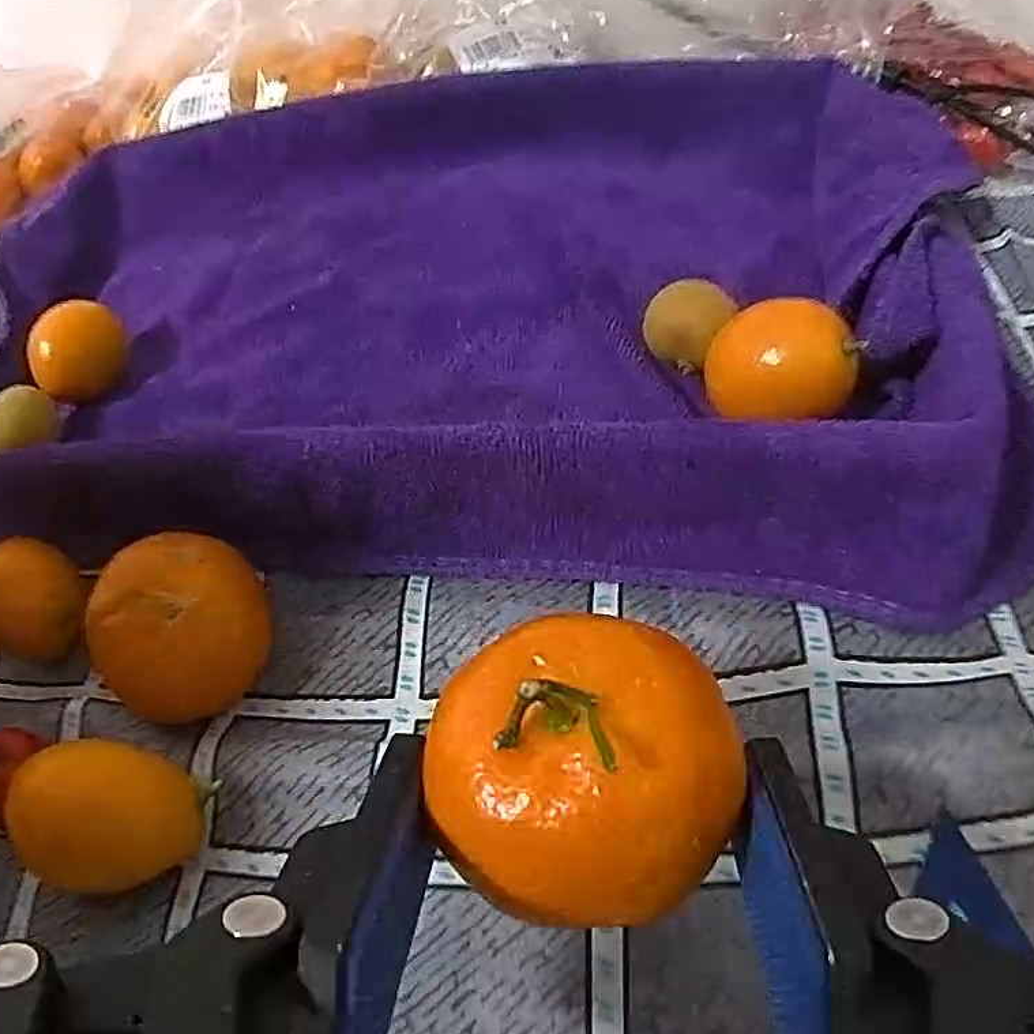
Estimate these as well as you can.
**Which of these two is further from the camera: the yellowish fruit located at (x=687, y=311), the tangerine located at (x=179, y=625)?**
The yellowish fruit

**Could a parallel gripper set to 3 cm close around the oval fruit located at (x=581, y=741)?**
Nope

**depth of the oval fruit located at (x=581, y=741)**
Approx. 0.102 m

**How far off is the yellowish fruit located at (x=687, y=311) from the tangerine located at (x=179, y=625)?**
Approx. 0.138 m

